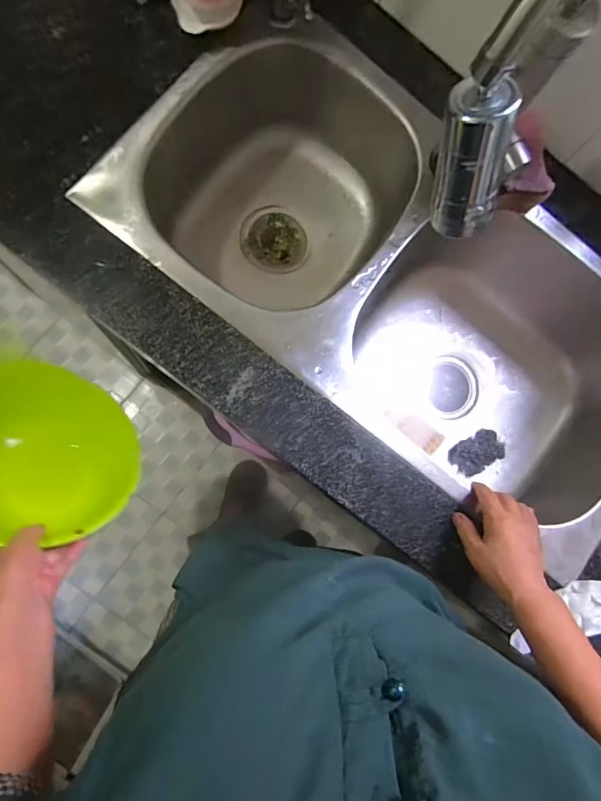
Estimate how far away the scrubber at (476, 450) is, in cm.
70.9
